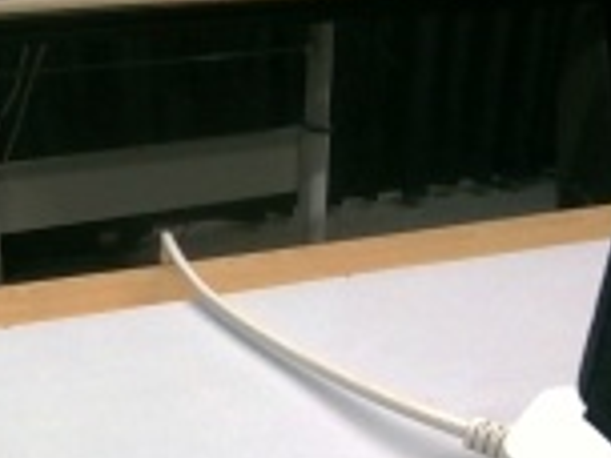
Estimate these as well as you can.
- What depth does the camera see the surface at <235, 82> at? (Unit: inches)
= 93.4
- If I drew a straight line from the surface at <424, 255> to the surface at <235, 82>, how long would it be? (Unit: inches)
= 71.8
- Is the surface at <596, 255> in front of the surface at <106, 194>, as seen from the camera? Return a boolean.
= True
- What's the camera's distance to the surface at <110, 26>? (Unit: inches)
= 47.2
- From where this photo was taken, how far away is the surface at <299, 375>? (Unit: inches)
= 16.7
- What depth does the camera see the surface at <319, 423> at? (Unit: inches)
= 15.1
